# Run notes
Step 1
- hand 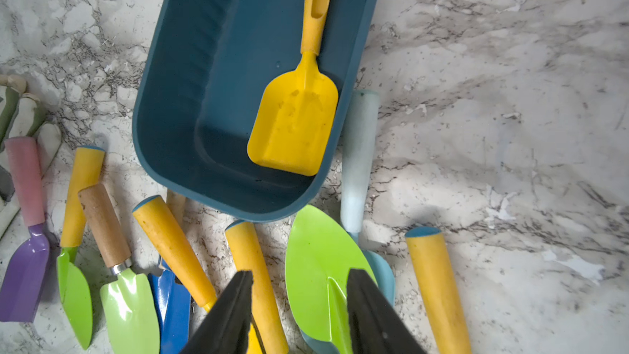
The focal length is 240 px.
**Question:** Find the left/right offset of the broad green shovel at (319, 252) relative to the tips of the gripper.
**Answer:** right 2.0 cm

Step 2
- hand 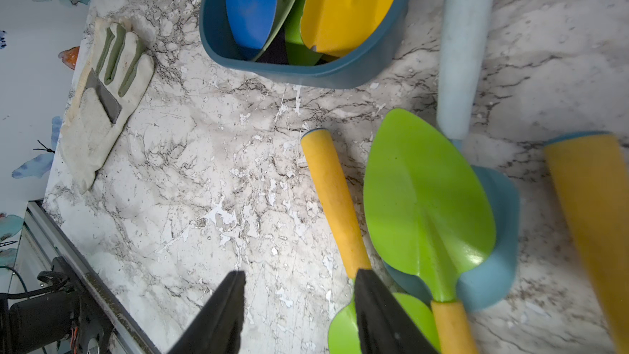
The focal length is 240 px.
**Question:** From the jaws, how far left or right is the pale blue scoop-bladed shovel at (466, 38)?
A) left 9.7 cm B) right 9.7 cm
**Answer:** B

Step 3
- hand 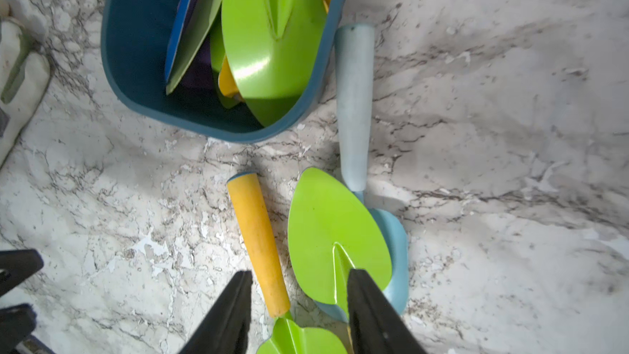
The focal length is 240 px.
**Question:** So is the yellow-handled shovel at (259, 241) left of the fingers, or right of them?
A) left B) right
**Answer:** A

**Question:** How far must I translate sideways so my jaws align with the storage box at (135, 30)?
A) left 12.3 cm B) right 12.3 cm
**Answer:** A

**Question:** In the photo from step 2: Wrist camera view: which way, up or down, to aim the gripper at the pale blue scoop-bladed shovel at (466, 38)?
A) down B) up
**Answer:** B

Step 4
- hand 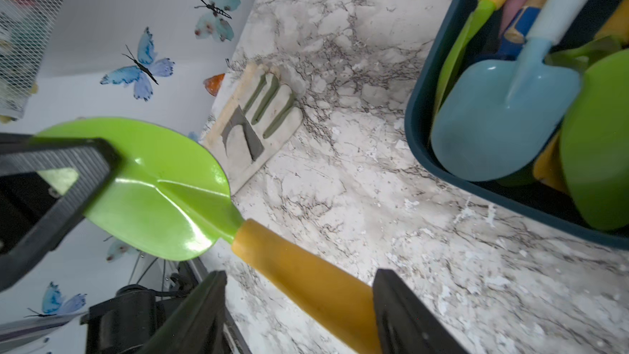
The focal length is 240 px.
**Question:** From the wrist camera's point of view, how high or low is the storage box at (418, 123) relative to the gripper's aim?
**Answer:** up 1.5 cm

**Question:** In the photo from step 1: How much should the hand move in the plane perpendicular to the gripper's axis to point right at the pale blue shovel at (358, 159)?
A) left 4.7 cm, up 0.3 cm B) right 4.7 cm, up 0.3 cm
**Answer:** B

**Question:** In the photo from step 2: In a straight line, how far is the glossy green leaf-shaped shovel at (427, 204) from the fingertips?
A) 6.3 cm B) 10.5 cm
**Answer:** B

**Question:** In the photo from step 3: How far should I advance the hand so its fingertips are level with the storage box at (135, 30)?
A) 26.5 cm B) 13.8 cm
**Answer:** B

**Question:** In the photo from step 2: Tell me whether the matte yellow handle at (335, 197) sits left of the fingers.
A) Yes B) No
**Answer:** B

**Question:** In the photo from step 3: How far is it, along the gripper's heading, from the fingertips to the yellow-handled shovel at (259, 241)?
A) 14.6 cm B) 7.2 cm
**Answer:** B

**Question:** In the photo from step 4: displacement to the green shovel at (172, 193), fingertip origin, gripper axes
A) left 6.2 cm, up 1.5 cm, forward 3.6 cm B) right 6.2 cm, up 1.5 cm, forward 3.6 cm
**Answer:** A

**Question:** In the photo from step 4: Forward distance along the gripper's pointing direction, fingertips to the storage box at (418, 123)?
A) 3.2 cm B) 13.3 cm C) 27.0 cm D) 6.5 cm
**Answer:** B

